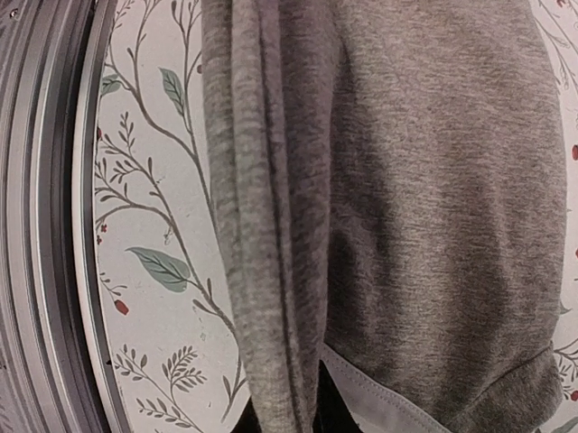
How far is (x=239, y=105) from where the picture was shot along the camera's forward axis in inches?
2.79

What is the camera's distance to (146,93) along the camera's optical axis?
12.8cm

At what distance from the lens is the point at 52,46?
13.9 centimetres

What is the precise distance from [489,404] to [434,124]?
117 millimetres

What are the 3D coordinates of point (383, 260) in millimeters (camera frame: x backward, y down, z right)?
(-104, 16, 33)

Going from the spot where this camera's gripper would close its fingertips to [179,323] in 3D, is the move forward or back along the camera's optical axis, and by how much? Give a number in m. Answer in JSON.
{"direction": "forward", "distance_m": 0.030}

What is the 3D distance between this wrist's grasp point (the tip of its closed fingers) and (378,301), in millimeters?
38

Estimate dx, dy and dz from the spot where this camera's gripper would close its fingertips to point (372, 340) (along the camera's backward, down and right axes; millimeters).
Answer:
(-10, -6, 29)

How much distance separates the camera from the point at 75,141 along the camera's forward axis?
153 millimetres

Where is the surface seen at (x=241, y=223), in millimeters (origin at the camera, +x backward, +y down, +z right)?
(-68, 2, -11)

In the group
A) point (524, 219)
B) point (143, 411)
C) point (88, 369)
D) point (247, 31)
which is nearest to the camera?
point (247, 31)

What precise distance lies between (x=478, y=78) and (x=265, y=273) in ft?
0.37

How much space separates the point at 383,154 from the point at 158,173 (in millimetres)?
93

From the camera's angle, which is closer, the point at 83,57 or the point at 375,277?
the point at 375,277

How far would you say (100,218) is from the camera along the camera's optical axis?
0.423 feet

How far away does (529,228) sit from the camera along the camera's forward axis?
9.5cm

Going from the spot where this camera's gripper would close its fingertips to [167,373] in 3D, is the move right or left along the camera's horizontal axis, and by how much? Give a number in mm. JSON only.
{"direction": "left", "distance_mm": 59}

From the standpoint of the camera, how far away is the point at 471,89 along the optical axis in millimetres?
101

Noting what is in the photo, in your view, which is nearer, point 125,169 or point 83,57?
point 125,169

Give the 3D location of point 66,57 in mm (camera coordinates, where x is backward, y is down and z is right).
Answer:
(-146, -103, -147)

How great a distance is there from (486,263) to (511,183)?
0.03 m

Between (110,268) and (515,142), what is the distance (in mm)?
185

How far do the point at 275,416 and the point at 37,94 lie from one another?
21.5 cm

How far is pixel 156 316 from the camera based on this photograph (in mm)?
124

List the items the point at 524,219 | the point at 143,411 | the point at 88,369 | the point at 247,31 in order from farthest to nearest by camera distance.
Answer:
1. the point at 88,369
2. the point at 143,411
3. the point at 524,219
4. the point at 247,31

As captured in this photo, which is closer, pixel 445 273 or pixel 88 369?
pixel 445 273

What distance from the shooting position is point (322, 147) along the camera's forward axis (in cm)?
9.5
